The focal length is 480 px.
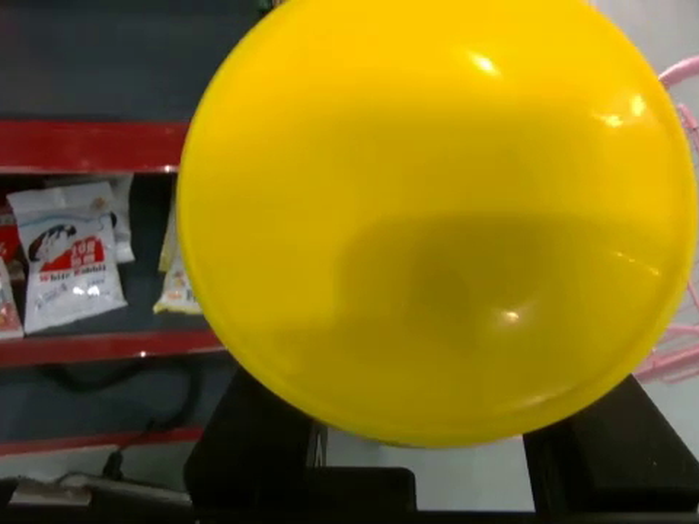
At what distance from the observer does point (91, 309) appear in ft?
2.400

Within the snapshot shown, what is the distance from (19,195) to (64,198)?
0.064 metres

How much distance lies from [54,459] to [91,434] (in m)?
0.114

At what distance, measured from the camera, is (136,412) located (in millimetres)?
1072

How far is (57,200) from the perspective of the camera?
0.770 m

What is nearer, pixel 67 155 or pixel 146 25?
pixel 67 155

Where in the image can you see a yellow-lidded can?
[437, 219]

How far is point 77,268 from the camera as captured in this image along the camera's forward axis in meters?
0.736

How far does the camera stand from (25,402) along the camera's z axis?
1065 millimetres

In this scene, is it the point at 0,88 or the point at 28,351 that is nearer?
the point at 0,88

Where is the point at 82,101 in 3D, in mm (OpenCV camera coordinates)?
(-210, -127, 386)

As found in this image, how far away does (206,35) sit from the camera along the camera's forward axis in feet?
1.472

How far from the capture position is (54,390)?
107.6 cm

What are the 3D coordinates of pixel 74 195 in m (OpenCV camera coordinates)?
(-0.434, -0.105, 0.777)

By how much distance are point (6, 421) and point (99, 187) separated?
0.621 metres

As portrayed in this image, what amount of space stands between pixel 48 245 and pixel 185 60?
46.7cm

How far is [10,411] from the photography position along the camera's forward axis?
41.55 inches

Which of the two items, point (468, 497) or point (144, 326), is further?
point (468, 497)
